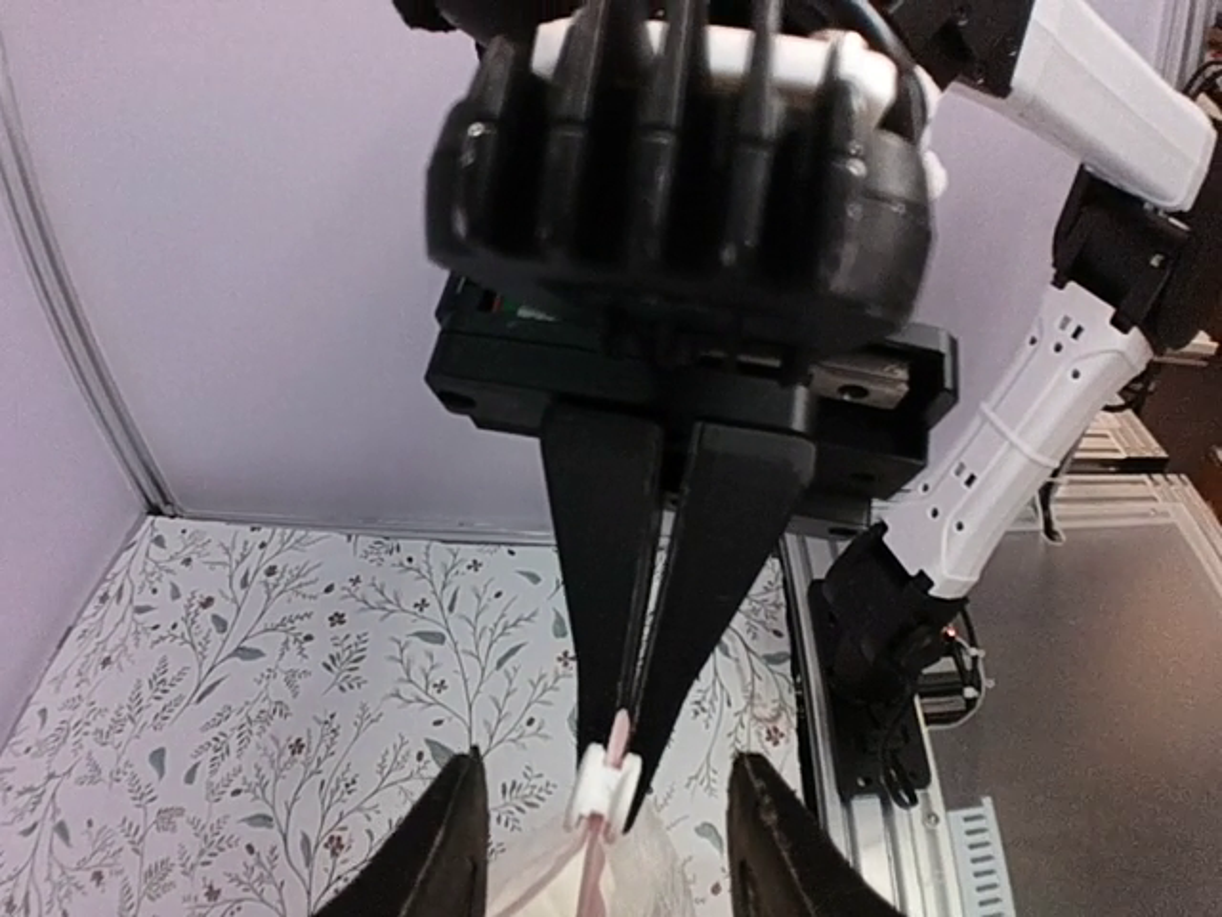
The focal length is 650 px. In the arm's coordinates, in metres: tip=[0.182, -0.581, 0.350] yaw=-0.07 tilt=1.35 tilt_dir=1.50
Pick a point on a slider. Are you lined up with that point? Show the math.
Slider: pixel (610, 780)
Where the gripper would land if lowered vertically: (607, 780)
Offset right in the image ≈ 0.001 m
Offset up in the image ≈ 0.001 m
Image right, in the arm's axes = (cos(yaw), sin(yaw)) = (cos(-0.07), sin(-0.07)) = (0.998, -0.070)
Image up, in the arm's axes = (-sin(yaw), cos(yaw)) = (0.070, 0.998)
Move = offset right · image right + offset up · image up = 0.001 · (0.998, -0.070) + 0.001 · (0.070, 0.998) = (0.001, 0.001) m
Goal = tip + move = (0.182, -0.581) + (0.001, 0.001) = (0.183, -0.580) m
Length of the move = √(0.001² + 0.001²) = 0.001 m
Lined up (within 0.02 m)? 0.001 < 0.02, so yes
